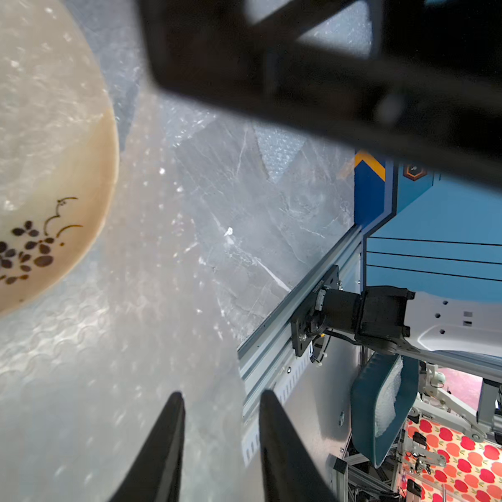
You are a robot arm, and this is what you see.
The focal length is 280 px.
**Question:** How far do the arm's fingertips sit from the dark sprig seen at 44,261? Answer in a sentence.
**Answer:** The gap from the gripper tips to the dark sprig seen at 44,261 is around 11.4 centimetres.

